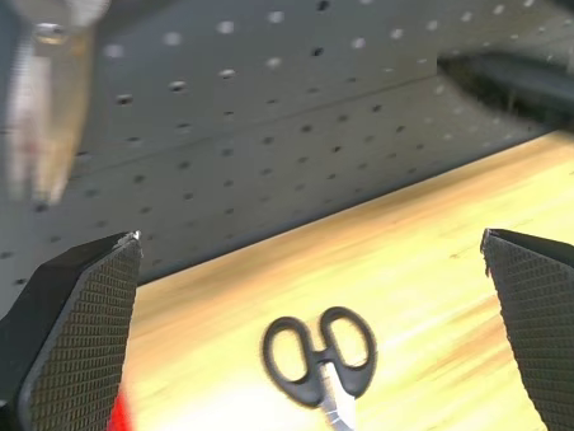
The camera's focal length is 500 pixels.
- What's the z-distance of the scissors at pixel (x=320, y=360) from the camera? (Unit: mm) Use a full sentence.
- From the viewpoint of this photo, the scissors at pixel (x=320, y=360) is 295 millimeters away.
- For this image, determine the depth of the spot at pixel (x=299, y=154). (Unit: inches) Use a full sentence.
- From the viewpoint of this photo, the spot at pixel (x=299, y=154) is 12.0 inches away.
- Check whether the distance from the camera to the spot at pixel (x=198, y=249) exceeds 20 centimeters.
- yes
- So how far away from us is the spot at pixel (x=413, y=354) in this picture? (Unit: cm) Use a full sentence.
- From the viewpoint of this photo, the spot at pixel (x=413, y=354) is 30.7 centimeters away.
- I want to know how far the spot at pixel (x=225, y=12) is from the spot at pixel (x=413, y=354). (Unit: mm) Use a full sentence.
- The straight-line distance between the spot at pixel (x=225, y=12) and the spot at pixel (x=413, y=354) is 222 millimeters.
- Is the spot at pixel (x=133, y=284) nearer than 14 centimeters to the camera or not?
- yes
